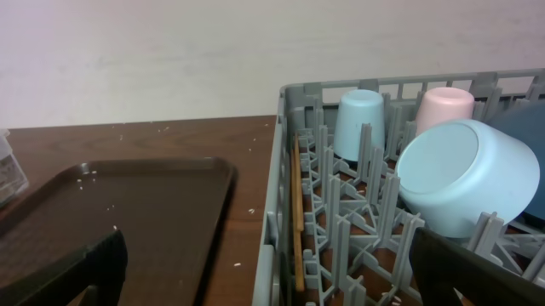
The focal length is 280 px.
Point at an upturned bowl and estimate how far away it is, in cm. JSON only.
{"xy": [465, 179], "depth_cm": 22.3}
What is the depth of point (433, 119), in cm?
34.4
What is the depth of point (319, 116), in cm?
46.5
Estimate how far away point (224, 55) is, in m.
0.570
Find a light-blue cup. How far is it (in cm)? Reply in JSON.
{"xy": [359, 123], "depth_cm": 36.2}
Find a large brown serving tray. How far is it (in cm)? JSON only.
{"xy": [128, 212], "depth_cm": 37.1}
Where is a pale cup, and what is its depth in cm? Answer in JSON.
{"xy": [445, 106], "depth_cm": 33.1}
